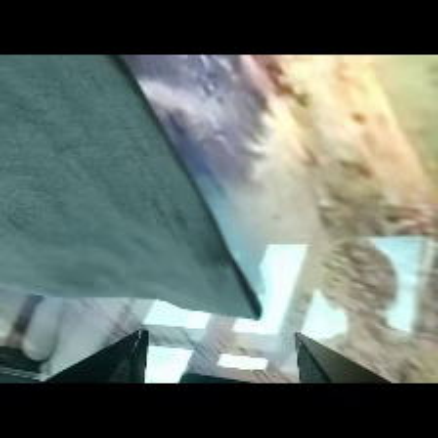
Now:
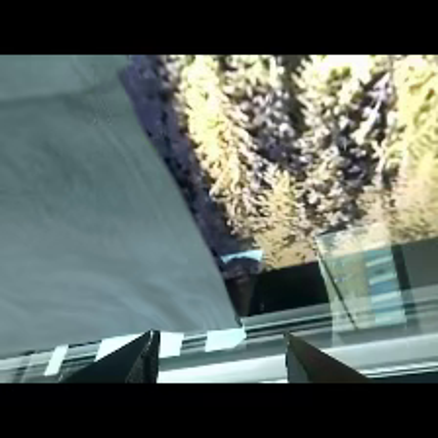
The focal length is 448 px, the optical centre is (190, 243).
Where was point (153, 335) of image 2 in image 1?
on the gripper
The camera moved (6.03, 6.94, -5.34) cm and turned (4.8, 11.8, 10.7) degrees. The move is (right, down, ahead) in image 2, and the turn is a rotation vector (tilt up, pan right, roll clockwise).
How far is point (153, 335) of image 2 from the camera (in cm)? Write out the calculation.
In image 1: it moves with the camera, so can't triangulate
Estimated depth ≈ 19.0 cm
